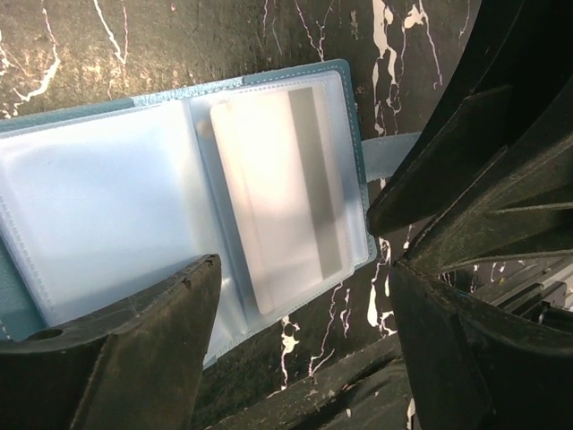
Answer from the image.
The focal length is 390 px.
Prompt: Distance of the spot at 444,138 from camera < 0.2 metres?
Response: Yes.

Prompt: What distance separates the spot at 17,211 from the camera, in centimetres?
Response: I'd say 11.2 centimetres.

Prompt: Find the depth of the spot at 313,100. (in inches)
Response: Estimated at 6.5 inches.

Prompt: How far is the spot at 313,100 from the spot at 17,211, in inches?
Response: They're about 4.4 inches apart.

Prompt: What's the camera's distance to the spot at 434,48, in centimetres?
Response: Looks like 23.4 centimetres.

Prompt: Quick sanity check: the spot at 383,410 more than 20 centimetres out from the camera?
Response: Yes.

